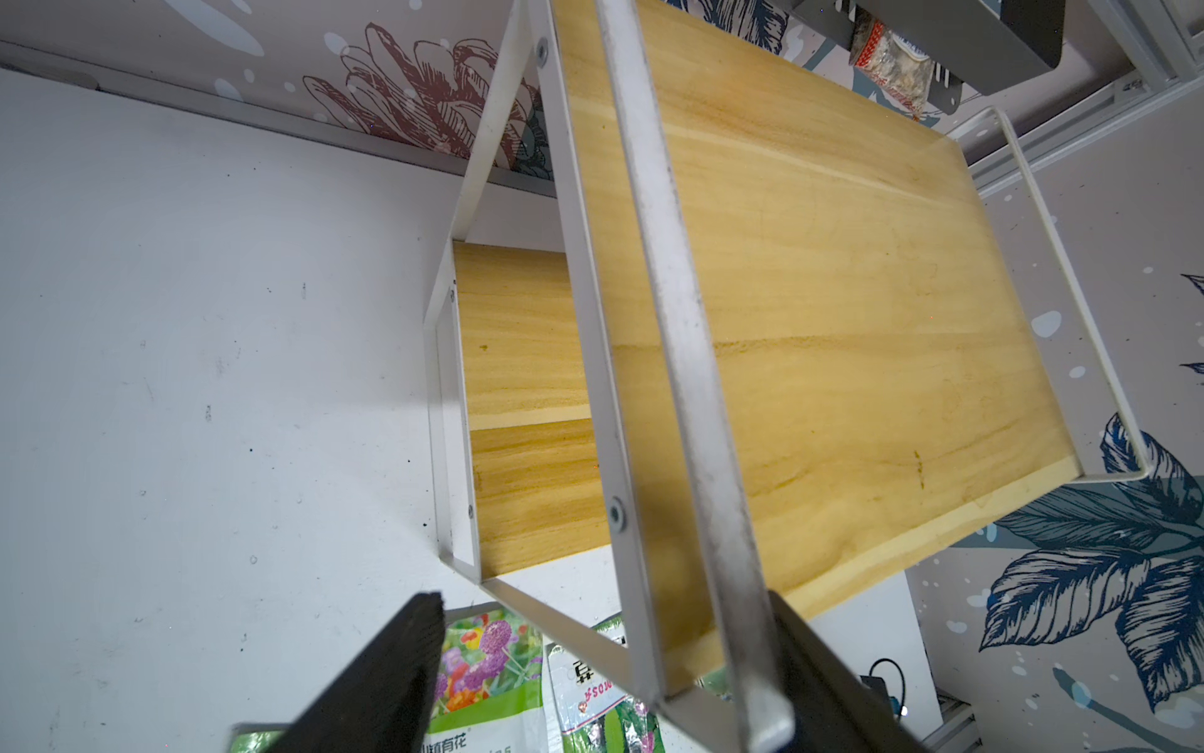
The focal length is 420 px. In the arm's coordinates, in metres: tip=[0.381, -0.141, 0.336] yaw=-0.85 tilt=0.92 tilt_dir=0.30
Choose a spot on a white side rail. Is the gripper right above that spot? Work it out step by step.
White side rail: at (678, 339)
Spot straight below the gripper: (419, 552)
Offset right in the picture ≈ 0.000 m
Offset up in the picture ≈ 0.048 m
Picture right, in the arm's axes = (cos(yaw), sin(yaw)) = (cos(-0.85), sin(-0.85)) = (0.660, -0.751)
Picture up, in the arm's axes = (-sin(yaw), cos(yaw)) = (0.751, 0.660)
Move = offset right × picture right + offset up × picture up = 0.000 × (0.660, -0.751) + 0.048 × (0.751, 0.660) = (0.036, 0.032) m
Goal = tip + move = (0.381, -0.141) + (0.036, 0.032) = (0.417, -0.109) m
Distance to move = √(0.036² + 0.032²) = 0.048 m
Lined up (within 0.02 m)? 0.048 ≥ 0.02, so no
